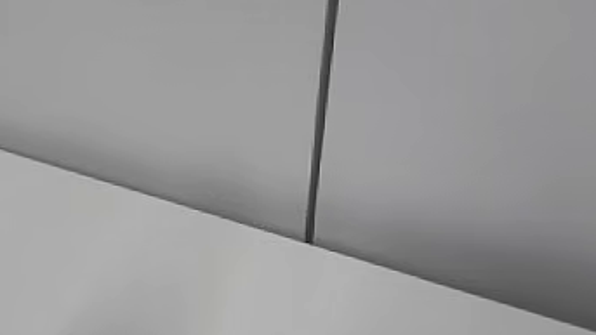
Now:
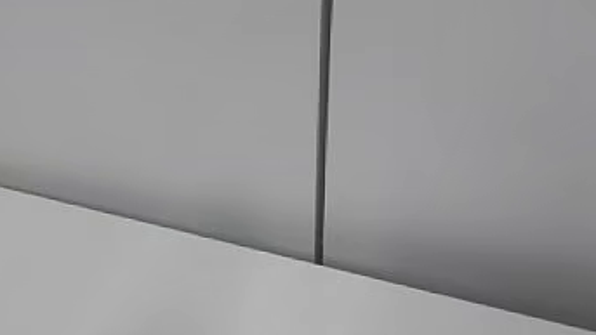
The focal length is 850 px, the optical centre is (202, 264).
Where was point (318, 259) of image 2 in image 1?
[308, 238]
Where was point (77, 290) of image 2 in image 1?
[58, 256]
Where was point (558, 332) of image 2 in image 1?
[549, 327]
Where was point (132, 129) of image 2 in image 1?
[126, 92]
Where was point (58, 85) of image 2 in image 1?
[51, 41]
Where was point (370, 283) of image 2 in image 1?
[361, 267]
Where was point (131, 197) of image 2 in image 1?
[120, 163]
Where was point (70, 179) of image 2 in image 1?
[58, 141]
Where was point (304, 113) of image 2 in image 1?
[306, 86]
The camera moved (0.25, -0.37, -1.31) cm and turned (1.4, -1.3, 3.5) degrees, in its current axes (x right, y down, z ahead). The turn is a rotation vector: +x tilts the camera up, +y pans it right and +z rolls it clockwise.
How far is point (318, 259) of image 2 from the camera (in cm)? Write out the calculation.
Match in image 1: (308, 238)
Lens distortion: small
Corrected for the turn = (308, 238) rotated by (-1.4, 1.3, -3.5) degrees = (326, 252)
Parallax in x = 326 - 318 = 8 px, too small to triangulate
Depth ~ 47.6 cm
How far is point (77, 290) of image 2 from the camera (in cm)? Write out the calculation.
Match in image 1: (58, 256)
Lens distortion: small
Corrected for the turn = (58, 256) rotated by (-1.4, 1.3, -3.5) degrees = (78, 285)
Parallax in y = 285 - 290 = -5 px, too small to triangulate
Depth ~ 44.8 cm
